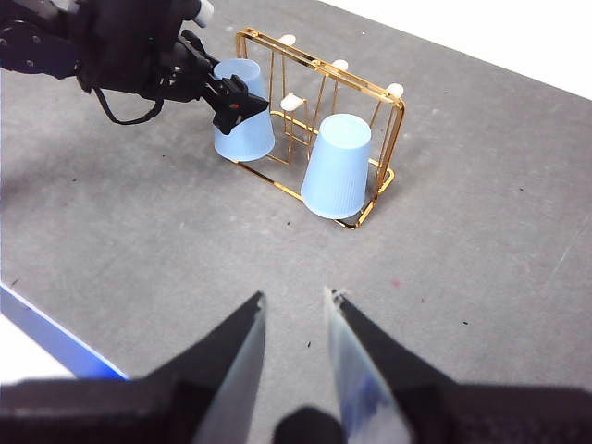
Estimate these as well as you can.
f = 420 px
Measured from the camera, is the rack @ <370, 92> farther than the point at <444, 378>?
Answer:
Yes
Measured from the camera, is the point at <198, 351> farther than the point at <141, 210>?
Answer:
No
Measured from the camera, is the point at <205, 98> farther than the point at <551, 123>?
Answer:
No
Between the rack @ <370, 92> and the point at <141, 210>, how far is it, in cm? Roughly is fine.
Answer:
33 cm
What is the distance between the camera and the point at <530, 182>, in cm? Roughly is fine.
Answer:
62 cm
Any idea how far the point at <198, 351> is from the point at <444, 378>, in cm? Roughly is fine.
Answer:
5 cm
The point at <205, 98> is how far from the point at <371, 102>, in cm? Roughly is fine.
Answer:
33 cm
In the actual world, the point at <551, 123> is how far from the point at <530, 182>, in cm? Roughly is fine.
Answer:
15 cm
